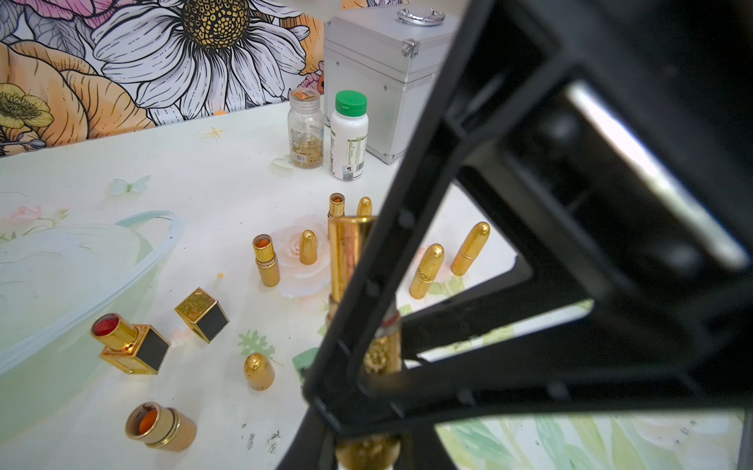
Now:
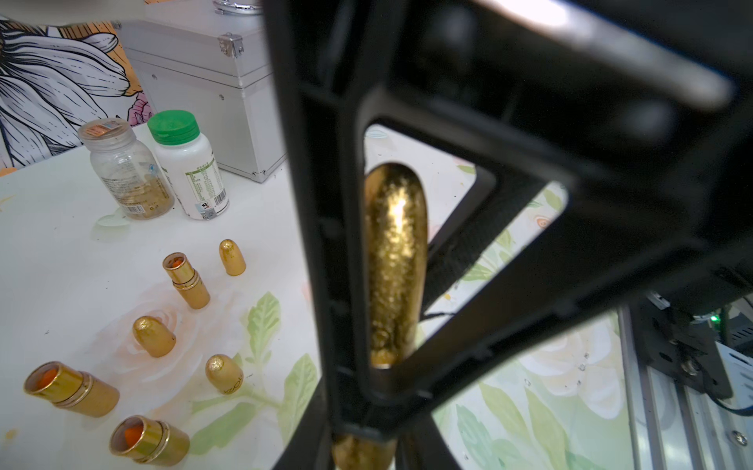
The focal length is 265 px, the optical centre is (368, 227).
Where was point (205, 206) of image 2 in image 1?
[348, 169]
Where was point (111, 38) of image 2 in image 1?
[306, 30]
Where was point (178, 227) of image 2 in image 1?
[324, 180]
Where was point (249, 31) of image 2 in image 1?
[425, 39]
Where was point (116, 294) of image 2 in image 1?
[281, 213]
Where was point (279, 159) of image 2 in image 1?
[403, 151]
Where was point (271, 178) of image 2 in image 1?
[397, 162]
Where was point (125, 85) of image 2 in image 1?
[302, 66]
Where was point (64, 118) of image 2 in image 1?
[260, 83]
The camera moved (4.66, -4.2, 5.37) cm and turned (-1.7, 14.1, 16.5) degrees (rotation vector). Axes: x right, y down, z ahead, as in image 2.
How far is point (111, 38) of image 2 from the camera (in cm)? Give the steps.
In image 1: (306, 30)
Lens distortion: small, but non-square pixels can throw off triangulation
Estimated depth ≈ 39.6 cm
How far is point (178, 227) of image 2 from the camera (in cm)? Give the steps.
In image 1: (324, 180)
Lens distortion: small
Corrected for the turn = (324, 180) rotated by (1.7, -14.1, -16.5) degrees = (239, 193)
Parallax in x = 239 − 178 = 61 px
Pixels from centre = 239 − 368 = -129 px
Depth = (focal length × move right − pixels from centre × move ahead) ÷ parallax = (265 × 4.66 − (-129) × 5.37) ÷ 61 = (1234.9 − (-692.73)) ÷ 61 = 1927.63 ÷ 61 = 31.6 cm
